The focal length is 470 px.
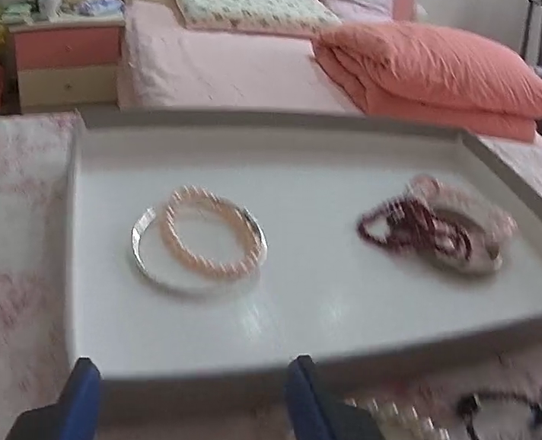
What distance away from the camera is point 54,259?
0.727 ft

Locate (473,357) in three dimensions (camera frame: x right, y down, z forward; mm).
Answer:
(102, 65, 210)

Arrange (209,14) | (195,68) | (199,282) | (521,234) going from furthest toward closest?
1. (209,14)
2. (195,68)
3. (521,234)
4. (199,282)

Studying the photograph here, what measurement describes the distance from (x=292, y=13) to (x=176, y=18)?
1.544 ft

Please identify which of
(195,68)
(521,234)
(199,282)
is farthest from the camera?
(195,68)

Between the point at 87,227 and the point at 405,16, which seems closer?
the point at 87,227

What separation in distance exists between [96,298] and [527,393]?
22.7 cm

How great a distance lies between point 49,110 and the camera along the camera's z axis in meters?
1.81

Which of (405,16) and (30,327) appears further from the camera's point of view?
(405,16)

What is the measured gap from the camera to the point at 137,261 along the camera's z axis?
22.7cm

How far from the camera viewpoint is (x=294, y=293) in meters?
0.24

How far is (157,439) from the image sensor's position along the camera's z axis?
6.21 inches

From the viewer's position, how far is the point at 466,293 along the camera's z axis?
263 mm

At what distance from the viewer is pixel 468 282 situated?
27.1 centimetres

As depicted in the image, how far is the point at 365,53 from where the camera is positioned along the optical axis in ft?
4.21

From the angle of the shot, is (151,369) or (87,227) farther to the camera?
(87,227)

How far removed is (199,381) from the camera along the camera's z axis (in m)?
0.15

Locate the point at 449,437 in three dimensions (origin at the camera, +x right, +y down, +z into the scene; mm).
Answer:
(83, 93, 181)

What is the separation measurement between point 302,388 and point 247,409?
83 mm

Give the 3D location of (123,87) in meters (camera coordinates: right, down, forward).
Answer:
(-0.520, -0.491, 1.592)

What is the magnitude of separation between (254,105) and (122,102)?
0.63 m

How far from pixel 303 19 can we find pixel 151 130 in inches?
65.02

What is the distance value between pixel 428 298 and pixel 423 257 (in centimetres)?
3.4
